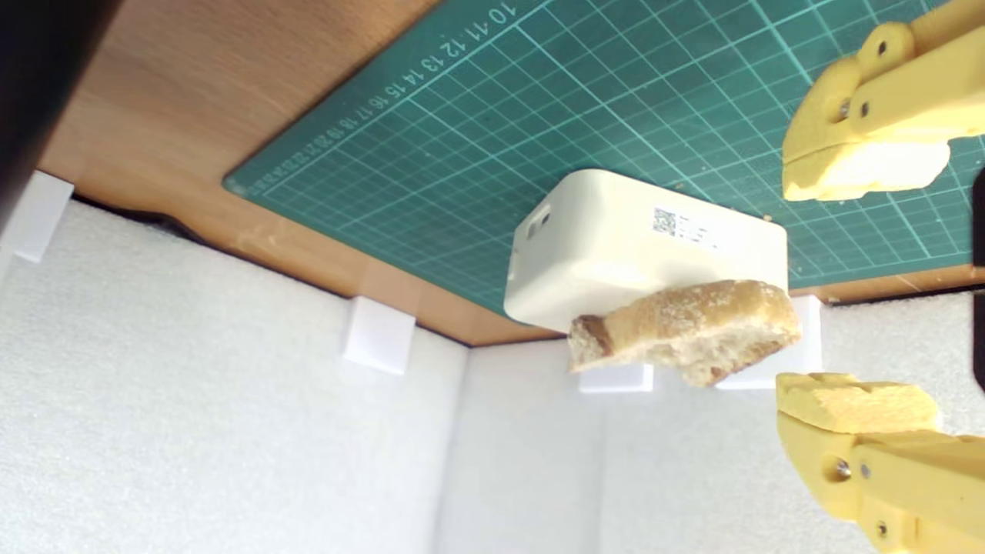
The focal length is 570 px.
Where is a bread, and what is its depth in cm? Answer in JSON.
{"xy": [685, 332], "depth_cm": 27.6}
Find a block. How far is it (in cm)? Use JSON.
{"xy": [616, 254], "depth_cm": 29.8}
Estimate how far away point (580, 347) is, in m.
0.35
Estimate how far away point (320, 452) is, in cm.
57.5
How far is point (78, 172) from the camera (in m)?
0.44
